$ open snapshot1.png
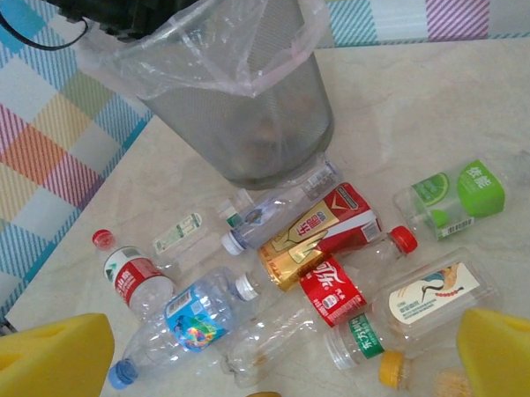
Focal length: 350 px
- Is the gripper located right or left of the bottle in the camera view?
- Right.
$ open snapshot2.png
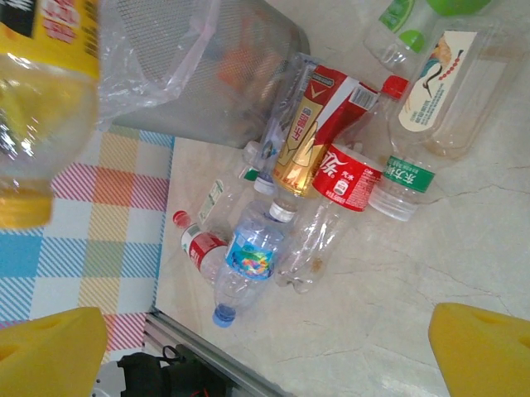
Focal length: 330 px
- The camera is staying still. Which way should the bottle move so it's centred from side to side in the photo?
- Left.
